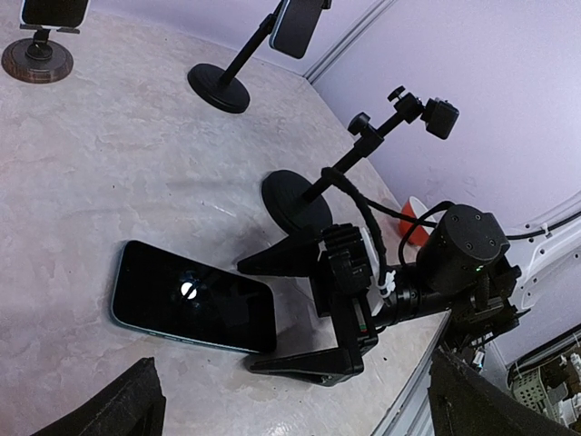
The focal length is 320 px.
Question: the depth at the spot at column 136, row 401 in cm? No need to be exact.
Answer: 8

Question: Estimate depth: the spot at column 260, row 55. Measure in cm. No need to be exact.
Answer: 75

Question: Estimate the camera's range to the spot at column 235, row 138. Measure in cm. No need to be exact.
Answer: 43

Question: From where this photo was taken, how far away is the spot at column 480, row 389 in cm? No need to be exact.
Answer: 7

Question: Less than 60 centimetres from the camera: is that where the spot at column 273, row 36 is? (Y/N)
Answer: Y

Question: How far into the scene is the spot at column 400, row 70, counting from the camera in cm? No need to be exact.
Answer: 77

